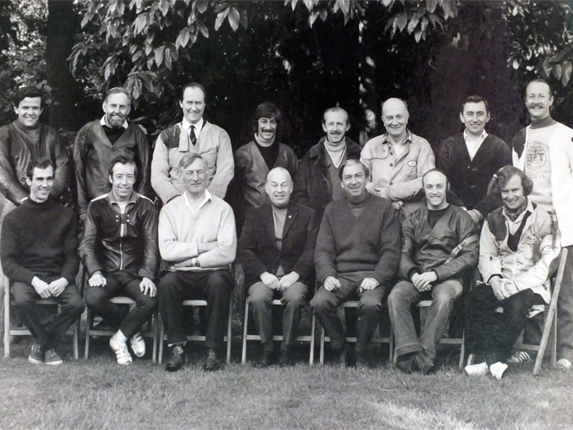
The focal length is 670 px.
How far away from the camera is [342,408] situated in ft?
12.8

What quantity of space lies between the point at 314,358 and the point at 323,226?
1.00 meters

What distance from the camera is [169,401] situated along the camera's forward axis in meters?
3.99

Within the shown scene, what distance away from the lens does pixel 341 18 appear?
19.6 ft

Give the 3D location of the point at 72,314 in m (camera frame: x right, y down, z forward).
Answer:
(-1.55, 0.72, 4.86)

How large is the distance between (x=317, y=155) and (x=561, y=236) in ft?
6.45

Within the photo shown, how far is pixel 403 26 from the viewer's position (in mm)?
5208

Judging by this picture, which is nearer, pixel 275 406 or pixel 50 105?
pixel 275 406

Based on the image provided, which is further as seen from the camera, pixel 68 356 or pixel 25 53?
pixel 25 53

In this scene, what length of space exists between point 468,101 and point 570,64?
82 cm

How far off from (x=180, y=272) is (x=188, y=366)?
2.25 feet

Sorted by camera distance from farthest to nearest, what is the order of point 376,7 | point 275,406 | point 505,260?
1. point 376,7
2. point 505,260
3. point 275,406

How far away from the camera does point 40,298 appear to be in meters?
4.89

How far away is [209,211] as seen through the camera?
16.6 feet

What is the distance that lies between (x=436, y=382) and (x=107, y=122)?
3.20 metres

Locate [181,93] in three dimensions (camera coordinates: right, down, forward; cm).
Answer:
(-94, -108, 599)

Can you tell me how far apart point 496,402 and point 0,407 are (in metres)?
2.90

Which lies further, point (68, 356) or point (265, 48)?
point (265, 48)

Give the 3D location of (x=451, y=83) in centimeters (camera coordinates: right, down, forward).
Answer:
(148, -118, 601)

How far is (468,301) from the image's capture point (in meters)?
4.86

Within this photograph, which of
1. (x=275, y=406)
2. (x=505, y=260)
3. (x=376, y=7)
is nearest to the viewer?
(x=275, y=406)

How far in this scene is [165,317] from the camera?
15.7ft

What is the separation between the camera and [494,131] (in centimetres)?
566
